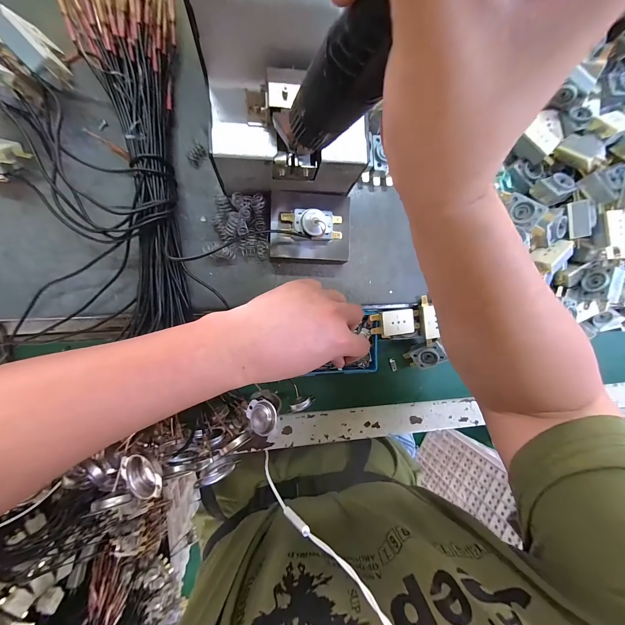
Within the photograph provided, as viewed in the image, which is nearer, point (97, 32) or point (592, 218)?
point (97, 32)

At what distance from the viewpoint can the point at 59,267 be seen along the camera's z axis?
0.269m

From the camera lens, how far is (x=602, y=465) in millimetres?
177

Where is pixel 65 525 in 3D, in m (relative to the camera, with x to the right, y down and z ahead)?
(-0.430, 0.371, 0.487)

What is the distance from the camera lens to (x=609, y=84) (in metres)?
0.320

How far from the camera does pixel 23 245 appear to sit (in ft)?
0.860

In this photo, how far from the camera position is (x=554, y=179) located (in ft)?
1.010

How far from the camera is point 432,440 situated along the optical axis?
107.9 centimetres

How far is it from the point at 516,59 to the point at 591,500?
0.772ft

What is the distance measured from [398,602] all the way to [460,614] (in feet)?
0.126

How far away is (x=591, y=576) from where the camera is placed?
0.157m

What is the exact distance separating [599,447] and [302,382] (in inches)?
9.94

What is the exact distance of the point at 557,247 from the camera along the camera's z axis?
1.000 ft

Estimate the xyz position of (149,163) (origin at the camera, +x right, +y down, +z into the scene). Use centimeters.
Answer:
(-14.5, -13.3, 24.9)

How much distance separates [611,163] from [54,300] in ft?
1.944

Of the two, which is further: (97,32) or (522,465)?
(97,32)

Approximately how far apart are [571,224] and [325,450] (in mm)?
378

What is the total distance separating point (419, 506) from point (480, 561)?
7.0 cm

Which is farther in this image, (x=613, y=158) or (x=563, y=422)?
(x=613, y=158)

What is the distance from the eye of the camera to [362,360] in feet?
1.093

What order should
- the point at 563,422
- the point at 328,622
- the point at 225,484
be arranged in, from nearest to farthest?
the point at 328,622 < the point at 563,422 < the point at 225,484

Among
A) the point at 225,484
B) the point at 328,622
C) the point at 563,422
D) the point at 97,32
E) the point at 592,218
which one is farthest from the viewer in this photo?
the point at 225,484

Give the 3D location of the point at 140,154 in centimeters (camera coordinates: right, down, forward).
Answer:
(-15.1, -13.9, 24.6)
